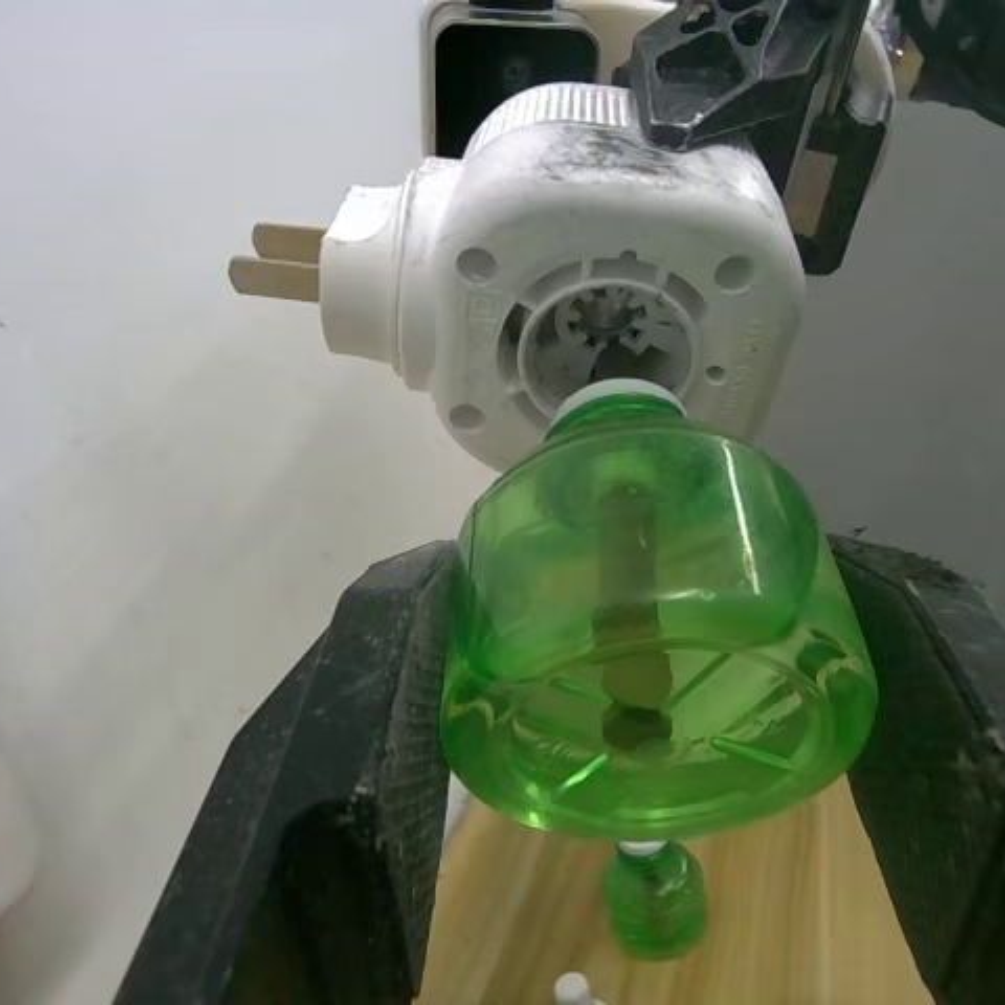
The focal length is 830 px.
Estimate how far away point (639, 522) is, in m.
0.080
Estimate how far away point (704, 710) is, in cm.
8.0
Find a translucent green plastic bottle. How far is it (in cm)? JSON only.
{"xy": [660, 679], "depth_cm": 7.7}
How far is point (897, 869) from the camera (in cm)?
7.5
